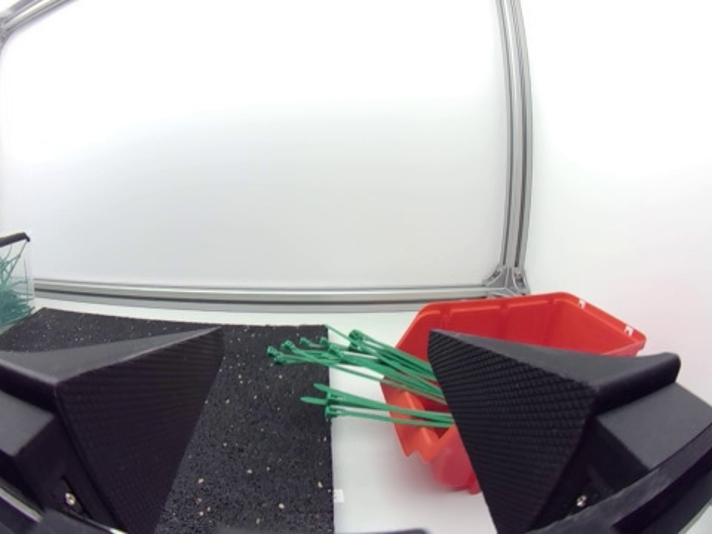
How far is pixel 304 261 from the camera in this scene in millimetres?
633

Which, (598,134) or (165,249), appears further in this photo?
(165,249)

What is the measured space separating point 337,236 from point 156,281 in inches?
15.30

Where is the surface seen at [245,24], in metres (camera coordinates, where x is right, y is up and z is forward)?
(-0.201, 0.458, 0.491)

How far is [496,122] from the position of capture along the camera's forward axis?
59.0 centimetres

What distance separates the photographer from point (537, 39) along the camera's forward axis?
1.500ft

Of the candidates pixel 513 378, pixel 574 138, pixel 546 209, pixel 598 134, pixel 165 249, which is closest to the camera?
pixel 513 378

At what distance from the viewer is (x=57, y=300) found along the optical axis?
0.549m

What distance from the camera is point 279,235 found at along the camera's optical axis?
0.615 metres

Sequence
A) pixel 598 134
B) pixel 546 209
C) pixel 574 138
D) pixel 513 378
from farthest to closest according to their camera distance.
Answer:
pixel 546 209 > pixel 574 138 > pixel 598 134 > pixel 513 378

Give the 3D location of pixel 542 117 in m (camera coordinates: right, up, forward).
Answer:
(0.348, 0.266, 0.508)

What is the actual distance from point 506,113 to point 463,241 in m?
0.278

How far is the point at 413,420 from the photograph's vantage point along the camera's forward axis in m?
0.240

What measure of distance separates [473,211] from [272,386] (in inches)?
19.38

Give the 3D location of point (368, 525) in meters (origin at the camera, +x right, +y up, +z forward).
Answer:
(0.014, -0.200, 0.203)

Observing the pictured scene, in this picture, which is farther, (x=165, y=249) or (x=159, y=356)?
(x=165, y=249)

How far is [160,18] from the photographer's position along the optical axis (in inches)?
18.11

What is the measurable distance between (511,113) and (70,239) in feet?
3.245

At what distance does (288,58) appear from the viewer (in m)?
0.523

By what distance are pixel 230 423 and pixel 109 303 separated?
1.579 ft

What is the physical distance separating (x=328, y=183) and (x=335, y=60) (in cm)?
23.5

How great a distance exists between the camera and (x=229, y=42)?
1.637 ft

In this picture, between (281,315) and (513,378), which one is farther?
(281,315)
